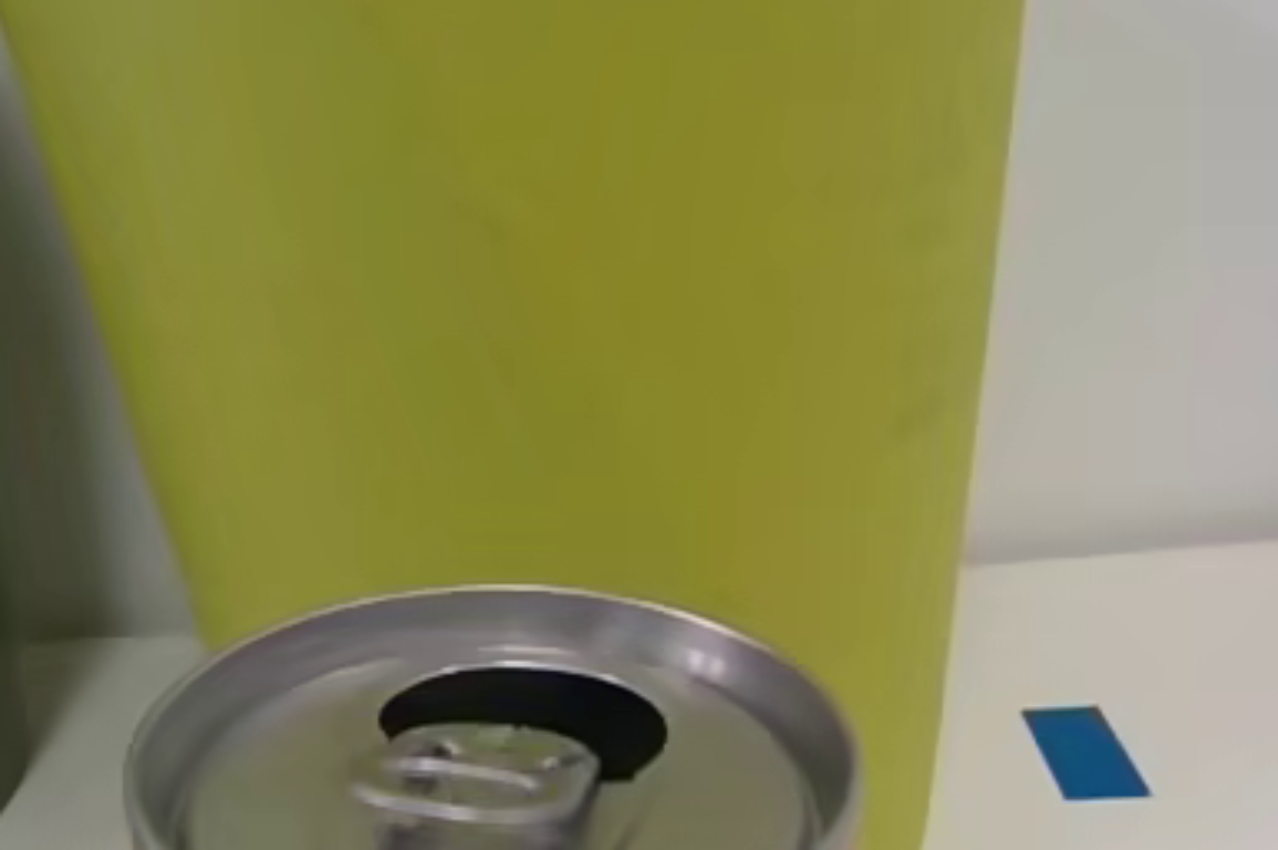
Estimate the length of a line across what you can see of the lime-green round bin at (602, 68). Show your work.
True span ≈ 16.5 cm
Edges: (32, 99), (995, 233)
Span in the image = √((995 − 32)² + (233 − 99)²) = 972 px
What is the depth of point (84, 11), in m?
0.189
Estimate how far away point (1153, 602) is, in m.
0.370
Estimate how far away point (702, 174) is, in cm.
18.2
